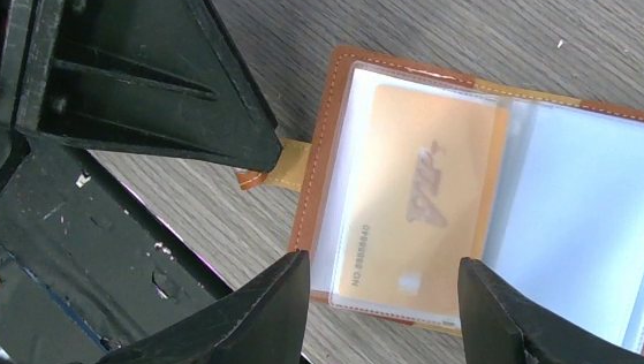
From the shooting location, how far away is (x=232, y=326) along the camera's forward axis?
92 millimetres

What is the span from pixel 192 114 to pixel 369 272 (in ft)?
0.290

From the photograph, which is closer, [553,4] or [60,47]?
[60,47]

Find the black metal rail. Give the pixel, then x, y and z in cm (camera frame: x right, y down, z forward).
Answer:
(70, 268), at (-12.4, 4.4, 26.3)

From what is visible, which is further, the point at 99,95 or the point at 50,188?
the point at 50,188

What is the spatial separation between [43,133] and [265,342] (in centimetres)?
9.6

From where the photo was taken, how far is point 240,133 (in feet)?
0.601

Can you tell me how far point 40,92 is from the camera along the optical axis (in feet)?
0.482

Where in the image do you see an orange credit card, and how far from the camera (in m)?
(422,205), 0.197 m

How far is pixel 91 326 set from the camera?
0.258 metres

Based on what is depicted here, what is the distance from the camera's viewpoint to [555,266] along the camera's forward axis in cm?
18.3

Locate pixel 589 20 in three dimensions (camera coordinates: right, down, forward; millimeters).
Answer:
(105, -64, 187)

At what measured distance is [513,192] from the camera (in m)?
0.188

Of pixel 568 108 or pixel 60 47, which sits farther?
pixel 568 108

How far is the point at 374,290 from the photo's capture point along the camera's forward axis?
0.199 metres

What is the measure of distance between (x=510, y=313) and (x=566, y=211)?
0.108 metres

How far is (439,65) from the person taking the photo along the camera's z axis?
0.677ft

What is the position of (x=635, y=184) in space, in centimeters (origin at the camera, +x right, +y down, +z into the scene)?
(11.8, 0.1, 17.4)

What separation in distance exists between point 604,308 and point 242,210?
0.159 metres
